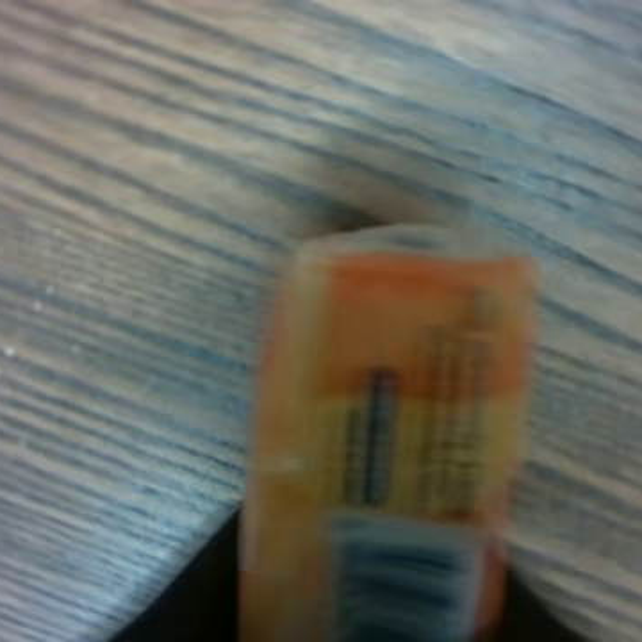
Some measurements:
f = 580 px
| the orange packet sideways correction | 0.5 cm to the right |
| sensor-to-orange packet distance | 6.0 cm |
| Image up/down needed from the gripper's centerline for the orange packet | up |
